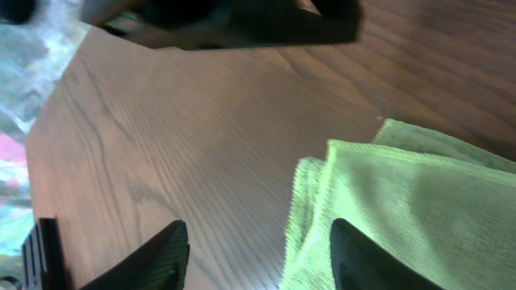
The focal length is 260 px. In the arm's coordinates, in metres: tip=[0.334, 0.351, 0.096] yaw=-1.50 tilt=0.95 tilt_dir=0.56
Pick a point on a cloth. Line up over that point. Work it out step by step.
Cloth: pixel (420, 188)
Where the gripper would land: (323, 242)
Offset right in the image ≈ 0.054 m
Offset up in the image ≈ 0.023 m
Image right, in the arm's axes = (cos(yaw), sin(yaw)) = (cos(-1.50), sin(-1.50)) = (0.071, -0.997)
Image up, in the arm's axes = (-sin(yaw), cos(yaw)) = (0.997, 0.071)
Move = offset right * image right + offset up * image up = 0.054 * (0.071, -0.997) + 0.023 * (0.997, 0.071) = (0.027, -0.052) m
Goal = tip + move = (0.334, 0.351) + (0.027, -0.052) = (0.361, 0.299) m
Distance to move = sqrt(0.027^2 + (-0.052)^2) = 0.059 m
Lined up already (within 0.02 m)? 0.059 >= 0.02, so no
